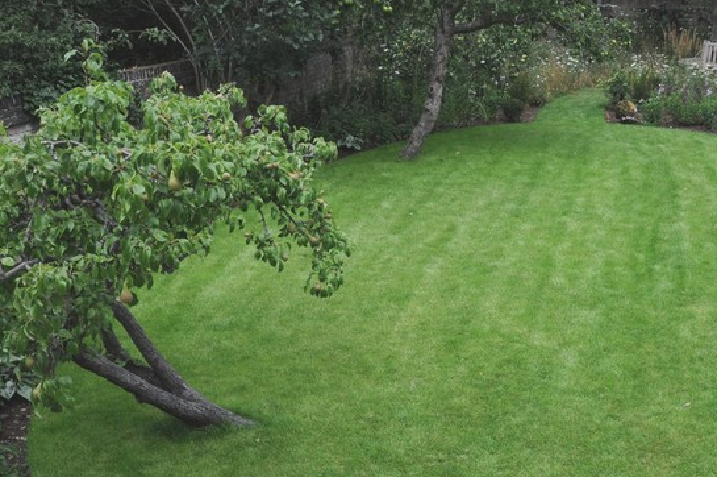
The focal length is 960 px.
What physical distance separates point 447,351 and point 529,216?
282cm

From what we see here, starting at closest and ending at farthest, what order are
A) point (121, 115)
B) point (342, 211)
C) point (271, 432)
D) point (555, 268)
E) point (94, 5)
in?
point (121, 115), point (271, 432), point (555, 268), point (342, 211), point (94, 5)

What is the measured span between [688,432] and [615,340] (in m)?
1.19

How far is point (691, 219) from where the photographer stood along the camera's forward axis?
8238 millimetres

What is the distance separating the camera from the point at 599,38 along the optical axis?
10.2m

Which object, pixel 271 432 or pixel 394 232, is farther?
pixel 394 232

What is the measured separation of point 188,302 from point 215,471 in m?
2.35

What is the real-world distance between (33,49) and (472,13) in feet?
14.3

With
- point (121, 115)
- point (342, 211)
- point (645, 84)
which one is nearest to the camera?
point (121, 115)

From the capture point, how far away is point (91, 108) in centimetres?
396

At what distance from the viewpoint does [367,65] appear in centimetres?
1250

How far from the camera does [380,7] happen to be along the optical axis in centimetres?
989

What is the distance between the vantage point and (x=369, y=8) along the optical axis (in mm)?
10058

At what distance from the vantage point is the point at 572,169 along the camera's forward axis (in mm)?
9900

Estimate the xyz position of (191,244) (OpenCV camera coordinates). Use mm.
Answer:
(-686, 27, 4034)

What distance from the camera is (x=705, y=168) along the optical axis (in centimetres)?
977

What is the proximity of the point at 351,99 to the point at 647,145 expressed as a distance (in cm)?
367

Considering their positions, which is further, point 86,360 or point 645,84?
point 645,84

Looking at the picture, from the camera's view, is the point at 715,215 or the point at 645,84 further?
the point at 645,84

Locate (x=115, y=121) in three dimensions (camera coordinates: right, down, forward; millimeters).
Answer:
(-1000, -478, 4078)

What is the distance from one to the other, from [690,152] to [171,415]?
730 cm

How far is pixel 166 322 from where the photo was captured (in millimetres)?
6681

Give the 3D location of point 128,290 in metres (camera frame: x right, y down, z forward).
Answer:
(-0.95, 0.22, 4.06)
